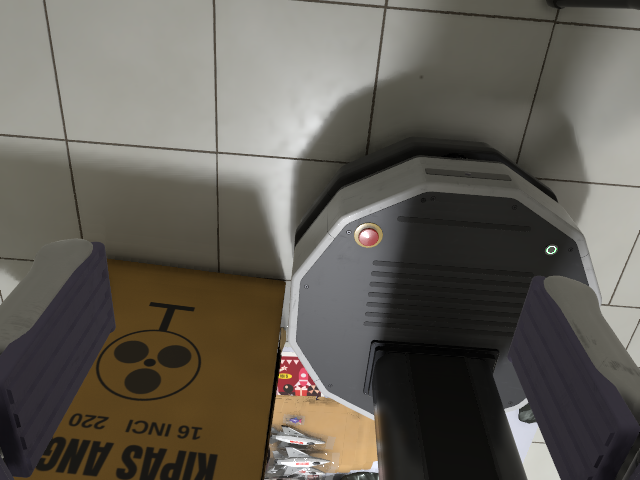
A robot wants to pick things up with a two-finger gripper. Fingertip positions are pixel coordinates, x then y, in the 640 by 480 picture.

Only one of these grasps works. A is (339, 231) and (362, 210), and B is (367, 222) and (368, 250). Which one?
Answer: B

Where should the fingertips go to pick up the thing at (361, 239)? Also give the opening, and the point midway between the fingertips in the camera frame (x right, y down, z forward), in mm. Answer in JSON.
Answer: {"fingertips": [[356, 246], [380, 226]], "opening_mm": 53, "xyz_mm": [80, -6, 942]}

